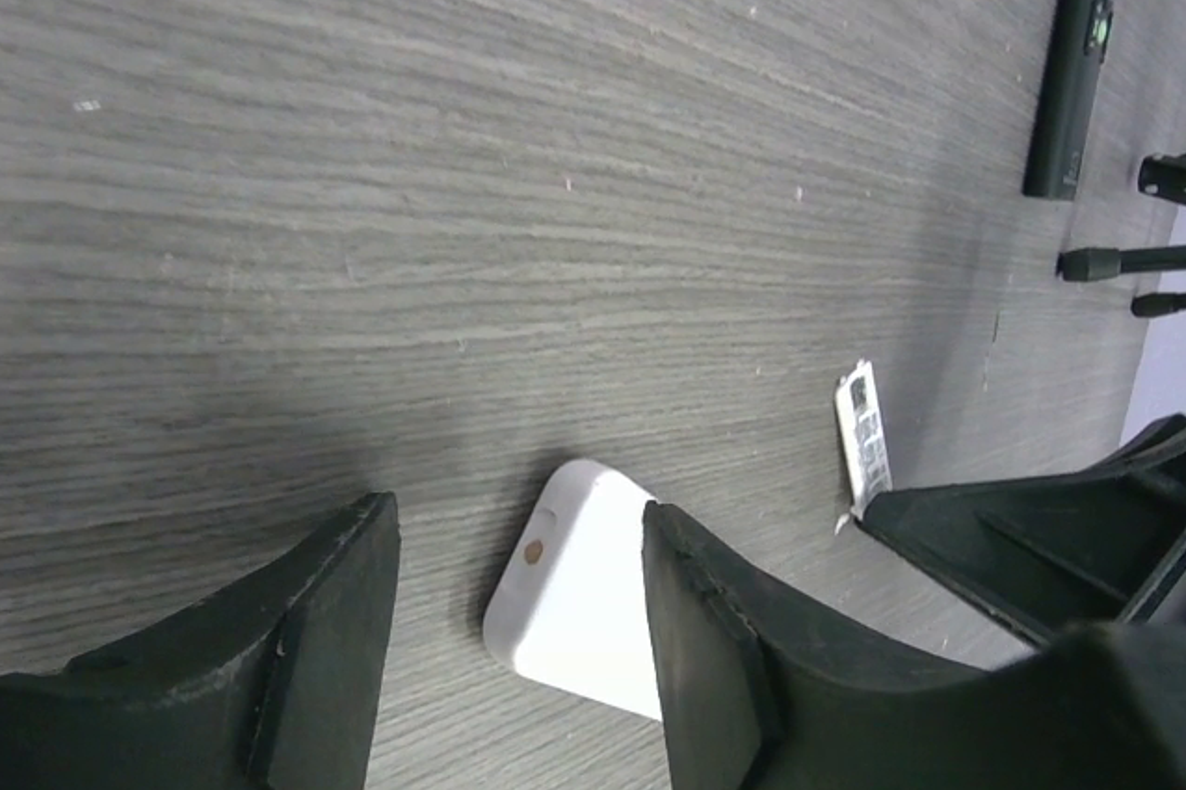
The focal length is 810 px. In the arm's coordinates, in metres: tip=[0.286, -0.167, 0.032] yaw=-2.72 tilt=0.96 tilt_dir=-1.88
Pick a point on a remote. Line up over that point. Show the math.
Remote: pixel (1080, 28)
Where the gripper would land: (446, 490)
Error right in the image ≈ 0.332 m
Error up in the image ≈ 0.141 m
Image right, in the arm's axes = (cos(yaw), sin(yaw)) = (cos(-2.72), sin(-2.72)) = (-0.912, -0.409)
Image up, in the arm's axes = (-sin(yaw), cos(yaw)) = (0.409, -0.912)
Move = error right × image right + error up × image up = 0.332 × (-0.912, -0.409) + 0.141 × (0.409, -0.912) = (-0.245, -0.264) m
New position = tip + move = (0.286, -0.167) + (-0.245, -0.264) = (0.041, -0.431) m
Distance to move = √((-0.245)² + (-0.264)²) = 0.360 m
Lined up before the move (within 0.02 m)? 0.360 ≥ 0.02, so no
